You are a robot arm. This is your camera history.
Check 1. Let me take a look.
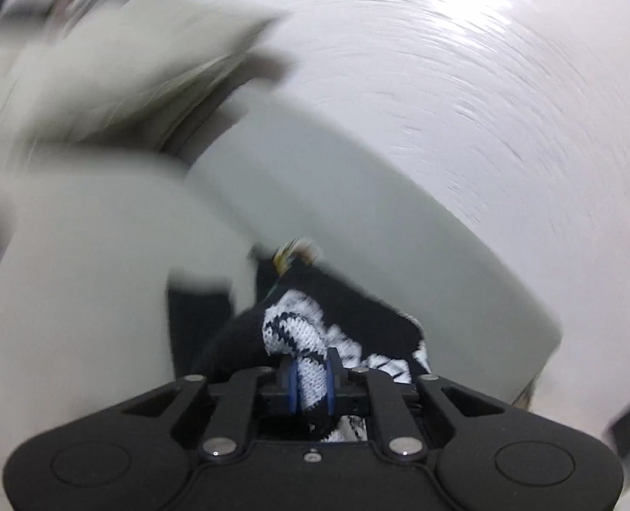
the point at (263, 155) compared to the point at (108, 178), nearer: point at (108, 178)
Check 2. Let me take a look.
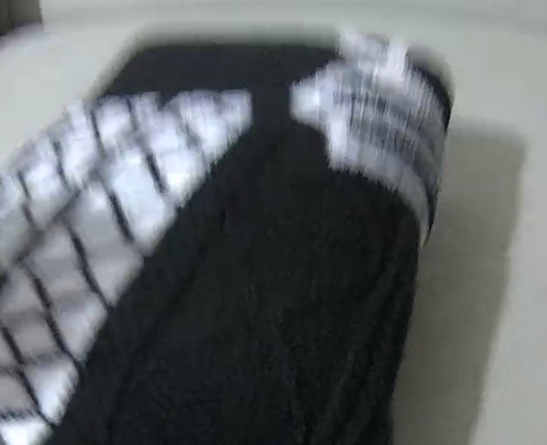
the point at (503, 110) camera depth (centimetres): 37.7
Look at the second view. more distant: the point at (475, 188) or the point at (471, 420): point at (475, 188)
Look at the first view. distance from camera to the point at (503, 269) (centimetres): 48.0
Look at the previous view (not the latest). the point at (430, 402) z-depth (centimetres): 7.6
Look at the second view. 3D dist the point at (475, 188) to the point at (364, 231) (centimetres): 16.4
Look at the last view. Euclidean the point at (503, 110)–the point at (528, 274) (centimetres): 15.7
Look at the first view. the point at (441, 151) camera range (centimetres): 58.3
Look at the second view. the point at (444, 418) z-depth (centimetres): 22.1
